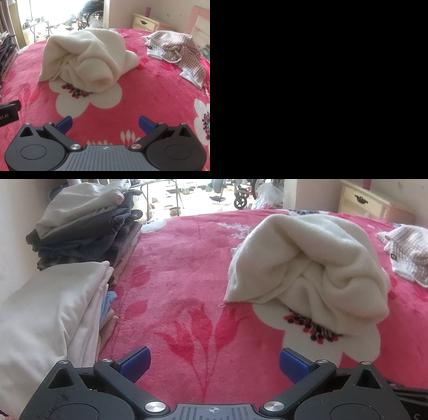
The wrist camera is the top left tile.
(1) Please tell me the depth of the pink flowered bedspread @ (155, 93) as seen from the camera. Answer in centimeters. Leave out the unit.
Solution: 30.2
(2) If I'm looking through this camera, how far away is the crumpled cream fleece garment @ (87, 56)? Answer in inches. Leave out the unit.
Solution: 9.2
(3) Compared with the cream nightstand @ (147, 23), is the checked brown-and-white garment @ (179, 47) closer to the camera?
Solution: yes
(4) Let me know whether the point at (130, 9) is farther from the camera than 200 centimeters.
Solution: no
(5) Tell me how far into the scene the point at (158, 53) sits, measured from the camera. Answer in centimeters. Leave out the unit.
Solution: 47.0
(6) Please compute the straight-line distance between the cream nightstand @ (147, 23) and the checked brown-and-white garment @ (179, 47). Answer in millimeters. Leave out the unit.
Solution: 976
